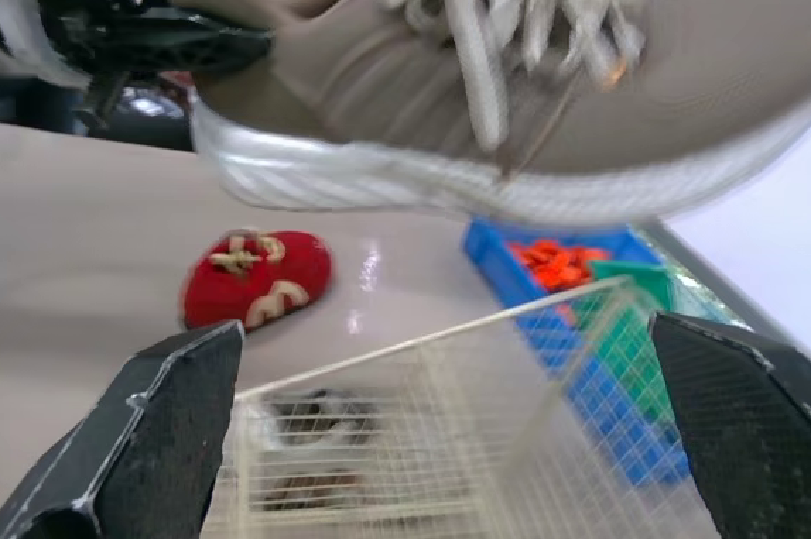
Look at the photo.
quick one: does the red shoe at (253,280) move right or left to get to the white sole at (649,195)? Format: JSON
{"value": "right"}
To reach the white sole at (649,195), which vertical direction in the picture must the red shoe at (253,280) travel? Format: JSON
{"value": "up"}
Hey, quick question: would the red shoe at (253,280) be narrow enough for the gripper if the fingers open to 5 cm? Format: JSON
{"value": false}
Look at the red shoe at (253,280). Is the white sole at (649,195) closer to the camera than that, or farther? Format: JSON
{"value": "closer"}
